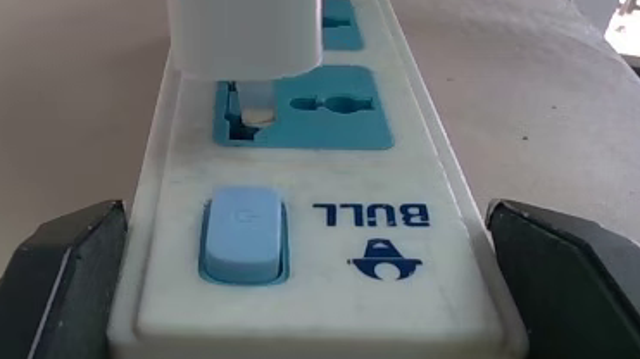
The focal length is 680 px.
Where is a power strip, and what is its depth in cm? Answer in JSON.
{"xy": [383, 321], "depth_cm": 8.6}
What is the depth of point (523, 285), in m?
0.092
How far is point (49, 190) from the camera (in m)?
0.153
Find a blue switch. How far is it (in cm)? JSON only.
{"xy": [245, 218], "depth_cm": 9.8}
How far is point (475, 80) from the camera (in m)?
0.219
